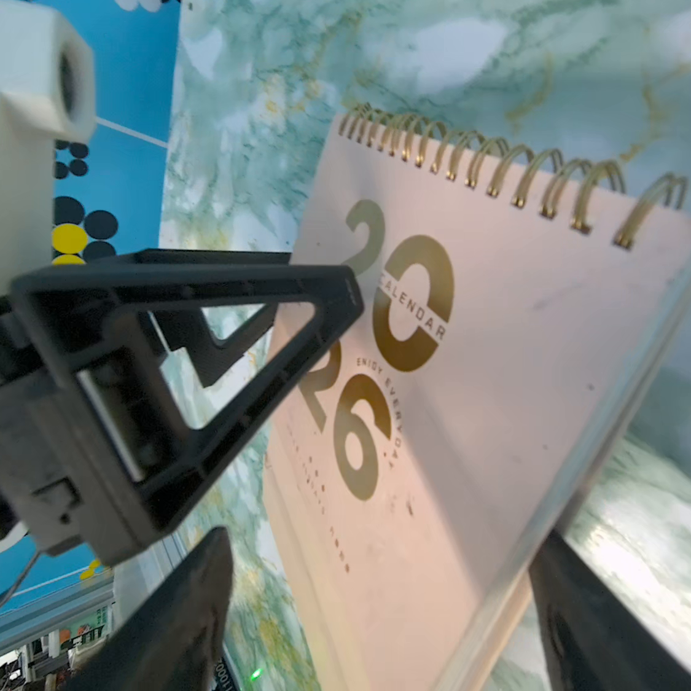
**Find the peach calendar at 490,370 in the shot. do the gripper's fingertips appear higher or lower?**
Lower

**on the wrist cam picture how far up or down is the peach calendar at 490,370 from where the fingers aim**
Up: 1.1 inches

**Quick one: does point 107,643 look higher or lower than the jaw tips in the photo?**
Lower

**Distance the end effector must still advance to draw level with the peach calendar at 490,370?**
1.0 inches

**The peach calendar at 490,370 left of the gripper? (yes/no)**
No

